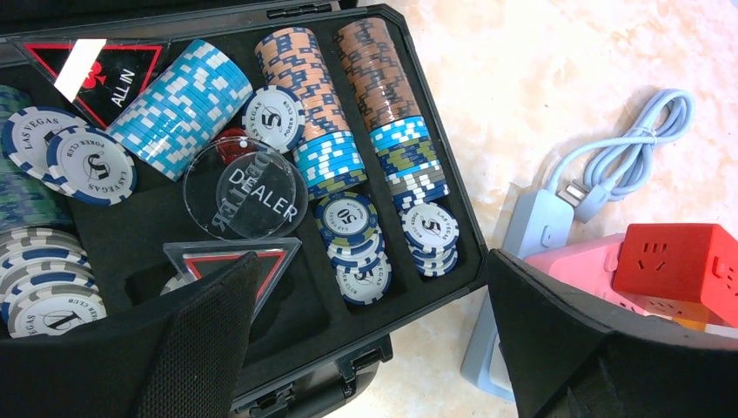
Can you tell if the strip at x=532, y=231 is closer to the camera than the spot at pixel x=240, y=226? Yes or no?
no
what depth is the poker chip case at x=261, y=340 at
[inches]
It's roughly 8.5in from the lens.
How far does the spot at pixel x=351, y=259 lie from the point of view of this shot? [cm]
About 23.0cm.
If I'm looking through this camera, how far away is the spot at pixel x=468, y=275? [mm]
258mm.
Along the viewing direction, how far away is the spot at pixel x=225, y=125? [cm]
22.2cm from the camera.
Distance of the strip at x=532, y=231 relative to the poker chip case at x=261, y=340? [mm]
Around 231mm, point to point.
